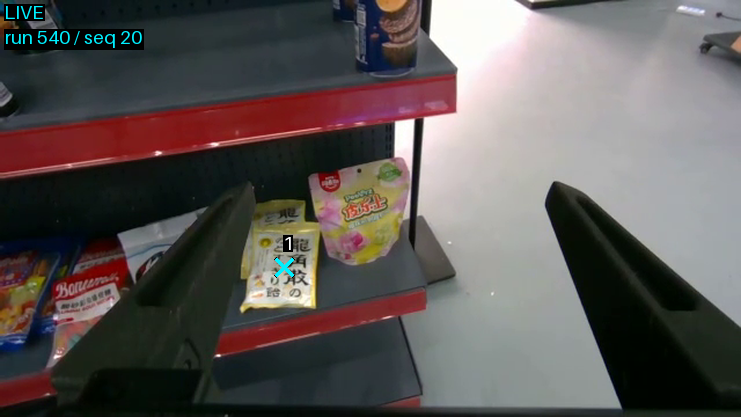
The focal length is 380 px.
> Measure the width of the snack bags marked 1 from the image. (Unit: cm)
12.2 centimetres
